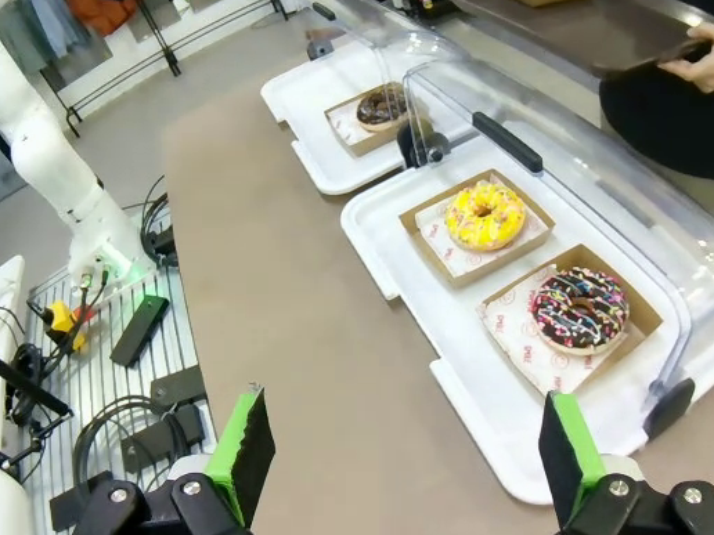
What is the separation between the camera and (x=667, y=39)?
0.493 meters

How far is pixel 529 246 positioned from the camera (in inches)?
21.13

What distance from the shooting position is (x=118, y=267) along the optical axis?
96.0cm

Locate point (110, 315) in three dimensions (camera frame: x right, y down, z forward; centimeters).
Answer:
(-50.0, 9.8, 93.2)

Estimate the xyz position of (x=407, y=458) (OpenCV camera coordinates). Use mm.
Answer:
(46, 181, 451)

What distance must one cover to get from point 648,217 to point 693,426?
210 millimetres

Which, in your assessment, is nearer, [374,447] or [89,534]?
[89,534]

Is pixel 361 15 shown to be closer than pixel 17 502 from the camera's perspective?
No

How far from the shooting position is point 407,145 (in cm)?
66.1

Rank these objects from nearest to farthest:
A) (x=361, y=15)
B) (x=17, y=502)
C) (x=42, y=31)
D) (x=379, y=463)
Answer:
(x=17, y=502) → (x=379, y=463) → (x=361, y=15) → (x=42, y=31)

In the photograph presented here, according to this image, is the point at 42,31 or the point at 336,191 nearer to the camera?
the point at 336,191

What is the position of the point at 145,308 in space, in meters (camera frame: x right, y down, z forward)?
(-0.400, 0.079, 0.895)

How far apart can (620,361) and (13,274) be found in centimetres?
128.3

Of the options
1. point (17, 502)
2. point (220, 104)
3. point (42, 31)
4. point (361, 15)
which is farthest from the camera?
point (42, 31)

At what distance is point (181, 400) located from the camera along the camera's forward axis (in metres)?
0.739

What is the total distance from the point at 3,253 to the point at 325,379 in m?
3.180

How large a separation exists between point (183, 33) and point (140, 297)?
3553 millimetres

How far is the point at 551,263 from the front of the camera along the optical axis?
49.5 cm

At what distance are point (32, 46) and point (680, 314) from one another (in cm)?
427.8

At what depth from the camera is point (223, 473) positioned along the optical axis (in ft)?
0.338

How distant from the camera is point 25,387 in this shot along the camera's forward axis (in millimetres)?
623

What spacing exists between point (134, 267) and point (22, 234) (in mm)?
2506

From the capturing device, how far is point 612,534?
0.074 meters
